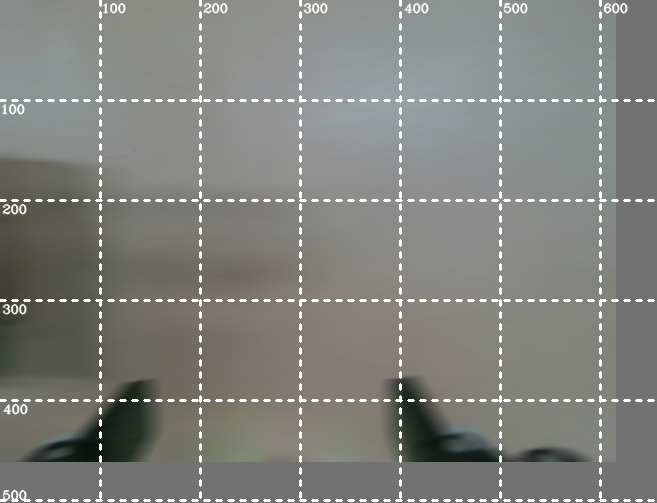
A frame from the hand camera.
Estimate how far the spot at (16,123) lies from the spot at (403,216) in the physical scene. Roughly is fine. 58 centimetres
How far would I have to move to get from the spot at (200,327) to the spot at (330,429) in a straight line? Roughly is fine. 28 centimetres
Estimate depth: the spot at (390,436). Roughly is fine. 68 centimetres
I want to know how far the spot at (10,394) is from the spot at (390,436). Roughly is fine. 65 centimetres
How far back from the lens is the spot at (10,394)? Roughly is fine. 68 centimetres
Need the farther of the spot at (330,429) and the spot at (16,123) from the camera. the spot at (330,429)
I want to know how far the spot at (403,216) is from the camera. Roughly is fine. 60 centimetres
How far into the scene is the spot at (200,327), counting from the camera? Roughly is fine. 64 centimetres
